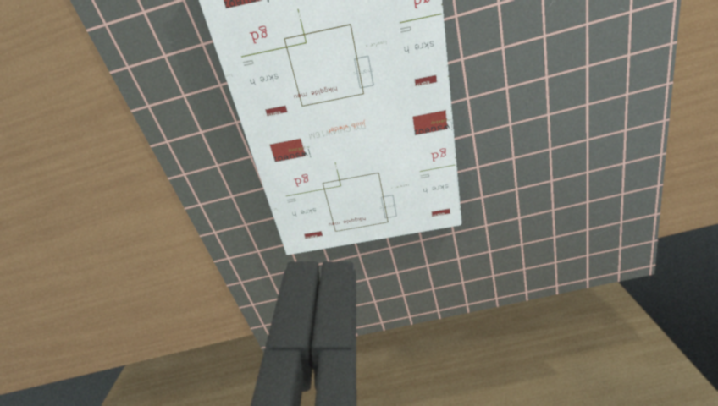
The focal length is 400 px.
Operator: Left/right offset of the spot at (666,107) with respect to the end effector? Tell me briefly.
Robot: Maybe 25.3 cm right.
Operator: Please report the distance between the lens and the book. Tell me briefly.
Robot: It's roughly 29.0 cm from the lens.
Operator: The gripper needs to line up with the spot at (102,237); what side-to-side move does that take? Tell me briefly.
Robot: My estimate is 22.0 cm left.
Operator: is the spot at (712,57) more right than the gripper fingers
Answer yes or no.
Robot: Yes.
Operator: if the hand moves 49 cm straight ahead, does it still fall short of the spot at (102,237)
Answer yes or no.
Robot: No.
